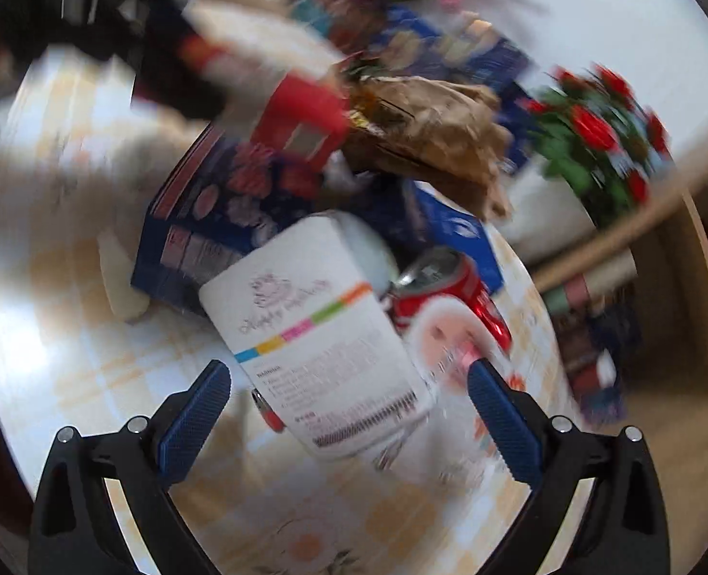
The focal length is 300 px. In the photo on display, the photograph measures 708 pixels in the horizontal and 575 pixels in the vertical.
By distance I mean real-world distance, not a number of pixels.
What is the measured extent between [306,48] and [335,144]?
1.523ft

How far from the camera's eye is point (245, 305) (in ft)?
0.393

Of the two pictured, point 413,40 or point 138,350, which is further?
point 413,40

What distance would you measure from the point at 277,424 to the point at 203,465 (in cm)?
4.6

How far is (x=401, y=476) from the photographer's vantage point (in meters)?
0.164

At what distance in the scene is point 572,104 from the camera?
0.297m

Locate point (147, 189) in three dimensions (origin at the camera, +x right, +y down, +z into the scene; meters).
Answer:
(-0.128, -0.060, 0.144)

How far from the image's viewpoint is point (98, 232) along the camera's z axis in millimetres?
116

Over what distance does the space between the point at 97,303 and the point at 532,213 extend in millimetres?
543

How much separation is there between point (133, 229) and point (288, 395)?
12.4cm

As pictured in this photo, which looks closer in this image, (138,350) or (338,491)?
(138,350)

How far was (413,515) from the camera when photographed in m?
0.154

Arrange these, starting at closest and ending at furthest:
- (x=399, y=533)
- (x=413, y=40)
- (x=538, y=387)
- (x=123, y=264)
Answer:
(x=123, y=264)
(x=399, y=533)
(x=538, y=387)
(x=413, y=40)

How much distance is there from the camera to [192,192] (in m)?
0.122

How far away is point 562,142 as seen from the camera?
1.025 ft

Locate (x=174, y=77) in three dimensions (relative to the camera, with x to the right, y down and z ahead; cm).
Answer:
(-5.7, -6.6, 6.3)

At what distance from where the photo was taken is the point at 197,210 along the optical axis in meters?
0.120

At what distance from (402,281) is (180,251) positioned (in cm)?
14.0

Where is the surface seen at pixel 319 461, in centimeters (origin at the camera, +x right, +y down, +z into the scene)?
(-1.9, 9.5, 14.1)

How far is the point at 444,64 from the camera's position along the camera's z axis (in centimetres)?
53.2

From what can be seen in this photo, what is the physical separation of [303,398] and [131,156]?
7.38 inches

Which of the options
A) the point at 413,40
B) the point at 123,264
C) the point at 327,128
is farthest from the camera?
the point at 413,40

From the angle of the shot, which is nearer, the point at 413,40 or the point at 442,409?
the point at 442,409
